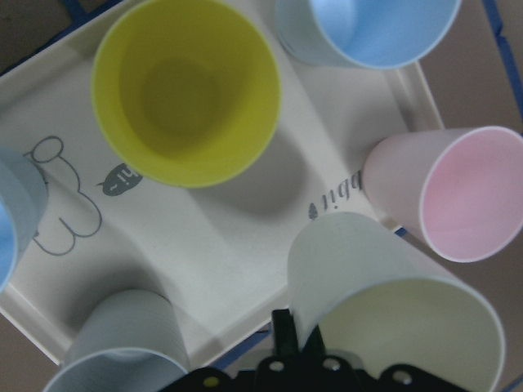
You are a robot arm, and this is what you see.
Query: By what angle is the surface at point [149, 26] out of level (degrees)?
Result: 83
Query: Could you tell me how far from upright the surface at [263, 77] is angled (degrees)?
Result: 13
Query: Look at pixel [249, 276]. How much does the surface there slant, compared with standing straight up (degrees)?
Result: 89
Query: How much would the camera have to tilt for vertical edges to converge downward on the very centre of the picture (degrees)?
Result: 20
